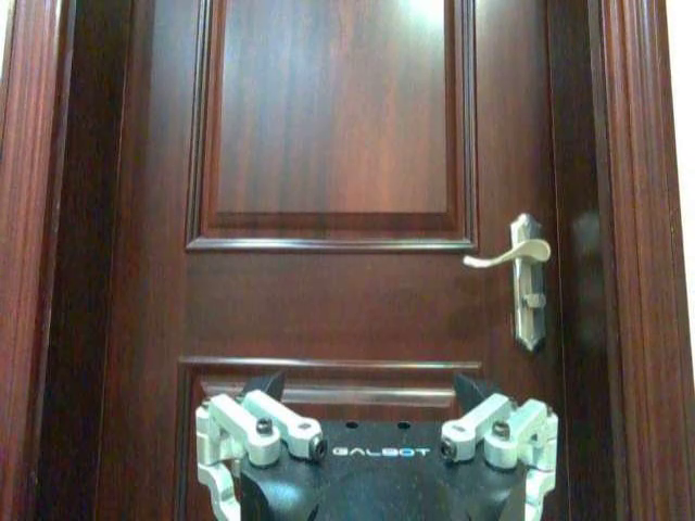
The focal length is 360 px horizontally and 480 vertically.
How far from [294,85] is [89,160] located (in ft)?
1.02

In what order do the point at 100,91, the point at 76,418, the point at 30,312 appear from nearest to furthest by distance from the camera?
the point at 30,312
the point at 76,418
the point at 100,91

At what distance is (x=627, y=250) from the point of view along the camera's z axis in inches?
16.28

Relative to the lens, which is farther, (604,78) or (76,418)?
(76,418)

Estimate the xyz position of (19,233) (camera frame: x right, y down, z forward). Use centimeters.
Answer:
(-42.8, -2.8, 44.8)

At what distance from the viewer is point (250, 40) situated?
0.58 metres

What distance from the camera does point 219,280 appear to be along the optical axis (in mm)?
547

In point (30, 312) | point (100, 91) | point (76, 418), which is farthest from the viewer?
point (100, 91)

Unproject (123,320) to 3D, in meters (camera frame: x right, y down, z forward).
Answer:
(-0.358, 0.066, 0.544)

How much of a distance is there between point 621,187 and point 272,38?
0.52 meters

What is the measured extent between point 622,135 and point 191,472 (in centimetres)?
67.0

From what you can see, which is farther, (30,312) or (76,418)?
(76,418)

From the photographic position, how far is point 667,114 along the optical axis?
41.7 cm

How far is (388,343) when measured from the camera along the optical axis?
0.53 meters

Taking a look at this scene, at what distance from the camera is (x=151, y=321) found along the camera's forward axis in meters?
0.54

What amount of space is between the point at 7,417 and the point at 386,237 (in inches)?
20.22

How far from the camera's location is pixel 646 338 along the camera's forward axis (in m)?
0.40

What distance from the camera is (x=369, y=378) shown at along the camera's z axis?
1.724 feet

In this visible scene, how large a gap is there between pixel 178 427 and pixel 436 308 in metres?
0.41

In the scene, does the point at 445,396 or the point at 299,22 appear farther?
the point at 299,22

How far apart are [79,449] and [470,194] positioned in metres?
0.63

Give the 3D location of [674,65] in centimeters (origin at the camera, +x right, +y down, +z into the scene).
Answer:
(39.9, -18.5, 44.2)

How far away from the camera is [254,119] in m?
0.57
